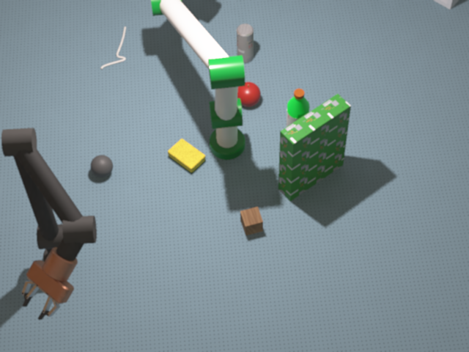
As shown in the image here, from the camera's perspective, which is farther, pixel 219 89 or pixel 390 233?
pixel 390 233

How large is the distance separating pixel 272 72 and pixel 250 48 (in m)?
0.11

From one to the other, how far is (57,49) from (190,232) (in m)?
0.83

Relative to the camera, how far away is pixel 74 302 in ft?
8.76

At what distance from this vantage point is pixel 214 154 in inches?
115.01

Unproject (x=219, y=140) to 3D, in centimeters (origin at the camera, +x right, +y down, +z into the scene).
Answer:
(-4.5, -10.5, 288.6)

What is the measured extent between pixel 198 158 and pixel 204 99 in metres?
0.25

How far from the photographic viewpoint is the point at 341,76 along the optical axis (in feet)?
10.13

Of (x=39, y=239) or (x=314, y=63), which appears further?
(x=314, y=63)

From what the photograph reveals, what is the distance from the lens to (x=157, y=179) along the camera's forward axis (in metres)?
2.89

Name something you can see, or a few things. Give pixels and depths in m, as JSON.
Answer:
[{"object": "block", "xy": [251, 221], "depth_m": 2.740}, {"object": "sponge", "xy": [186, 155], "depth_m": 2.895}]

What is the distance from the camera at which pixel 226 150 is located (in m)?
2.90

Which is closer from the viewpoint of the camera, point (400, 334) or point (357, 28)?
point (400, 334)

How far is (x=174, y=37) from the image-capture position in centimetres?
319.4

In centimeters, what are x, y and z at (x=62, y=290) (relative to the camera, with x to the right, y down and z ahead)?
(-39.9, 26.5, 225.9)

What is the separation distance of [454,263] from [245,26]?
97.2 centimetres

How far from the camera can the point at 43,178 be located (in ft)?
7.37

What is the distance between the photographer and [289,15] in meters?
3.24
